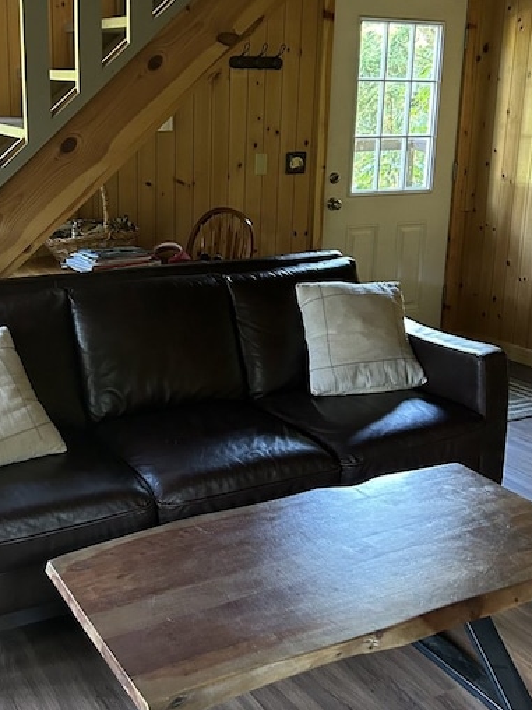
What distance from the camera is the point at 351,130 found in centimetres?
493

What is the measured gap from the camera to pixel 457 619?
190cm

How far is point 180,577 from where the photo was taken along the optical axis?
6.31ft

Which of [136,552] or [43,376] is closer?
[136,552]

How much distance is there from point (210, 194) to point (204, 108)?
45 cm

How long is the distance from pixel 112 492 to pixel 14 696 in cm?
56

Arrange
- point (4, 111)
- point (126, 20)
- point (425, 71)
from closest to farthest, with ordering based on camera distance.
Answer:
1. point (126, 20)
2. point (4, 111)
3. point (425, 71)

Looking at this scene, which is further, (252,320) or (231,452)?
(252,320)

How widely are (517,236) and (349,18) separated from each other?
1.62 m

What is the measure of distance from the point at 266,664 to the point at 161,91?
216cm

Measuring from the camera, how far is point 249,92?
4.56 m

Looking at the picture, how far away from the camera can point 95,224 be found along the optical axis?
4147 mm

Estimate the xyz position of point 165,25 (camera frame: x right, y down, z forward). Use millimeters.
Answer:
(-360, -1181, 3094)

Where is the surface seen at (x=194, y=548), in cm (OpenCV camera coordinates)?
(-16, 44, 204)

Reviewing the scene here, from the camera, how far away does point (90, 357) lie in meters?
2.90

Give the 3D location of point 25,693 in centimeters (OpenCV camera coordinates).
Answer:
(-62, 87, 229)

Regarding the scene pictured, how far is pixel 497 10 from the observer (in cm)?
518

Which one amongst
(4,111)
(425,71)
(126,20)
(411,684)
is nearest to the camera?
(411,684)

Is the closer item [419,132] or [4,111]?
[4,111]

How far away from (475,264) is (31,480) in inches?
151

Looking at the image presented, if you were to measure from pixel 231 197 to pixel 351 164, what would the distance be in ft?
2.57

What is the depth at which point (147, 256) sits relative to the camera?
3.74 m

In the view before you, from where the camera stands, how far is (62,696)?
2.29 m
